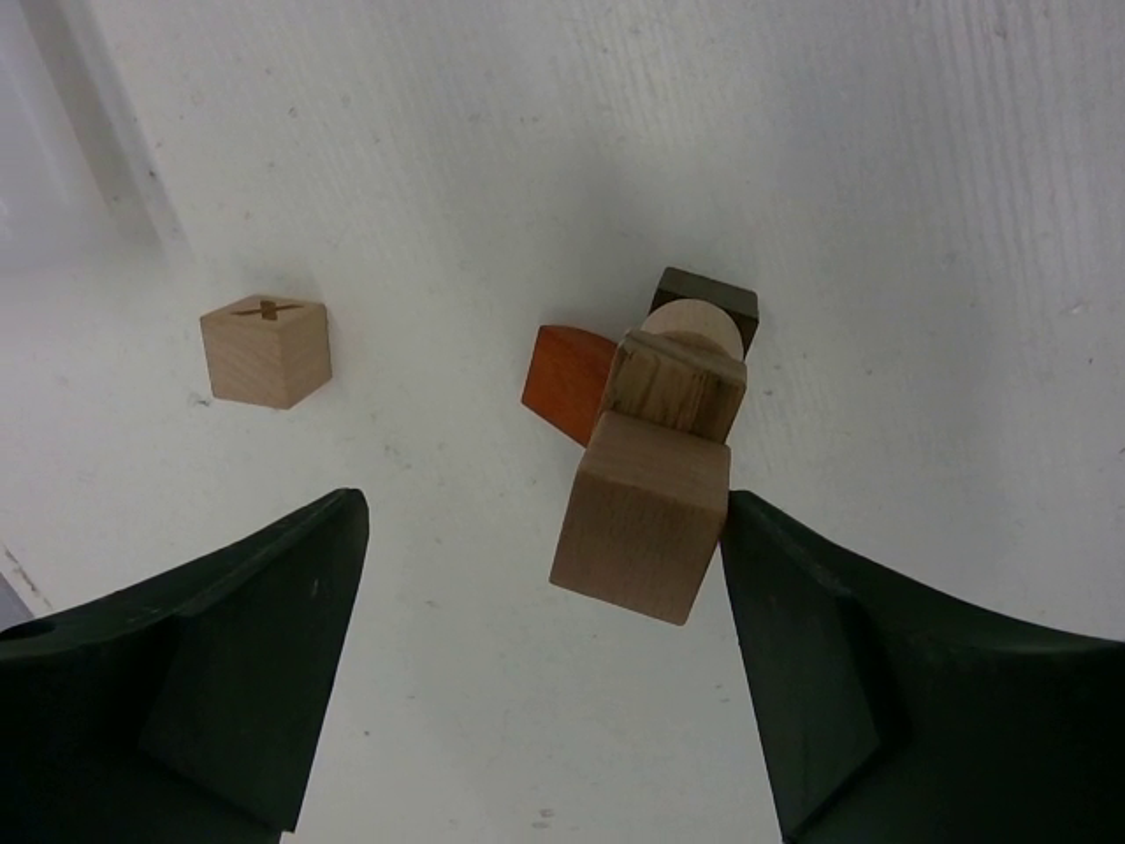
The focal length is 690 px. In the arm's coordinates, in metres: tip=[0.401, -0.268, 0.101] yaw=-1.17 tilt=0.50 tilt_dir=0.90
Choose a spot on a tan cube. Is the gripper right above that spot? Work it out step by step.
Tan cube: pixel (264, 341)
Spot straight below the gripper: (605, 414)
Error right in the picture ≈ -0.114 m
Error up in the picture ≈ 0.017 m
Picture right, in the arm's axes = (cos(yaw), sin(yaw)) = (cos(-1.17), sin(-1.17)) = (0.390, -0.921)
Picture up, in the arm's axes = (-sin(yaw), cos(yaw)) = (0.921, 0.390)
Move = error right × picture right + error up × picture up = -0.114 × (0.390, -0.921) + 0.017 × (0.921, 0.390) = (-0.029, 0.112) m
Goal = tip + move = (0.401, -0.268) + (-0.029, 0.112) = (0.372, -0.156) m
Length of the move = √((-0.029)² + 0.112²) = 0.116 m
Lined up (within 0.02 m)? 0.116 ≥ 0.02, so no
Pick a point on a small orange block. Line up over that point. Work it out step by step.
Small orange block: pixel (572, 359)
Spot straight below the gripper: (605, 414)
Error right in the picture ≈ -0.013 m
Error up in the picture ≈ 0.014 m
Picture right, in the arm's axes = (cos(yaw), sin(yaw)) = (cos(-1.17), sin(-1.17)) = (0.390, -0.921)
Picture up, in the arm's axes = (-sin(yaw), cos(yaw)) = (0.921, 0.390)
Move = error right × picture right + error up × picture up = -0.013 × (0.390, -0.921) + 0.014 × (0.921, 0.390) = (0.008, 0.017) m
Goal = tip + move = (0.401, -0.268) + (0.008, 0.017) = (0.409, -0.251) m
Length of the move = √(0.008² + 0.017²) = 0.019 m
Lined up before moving (within 0.02 m)? 0.019 < 0.02, so yes
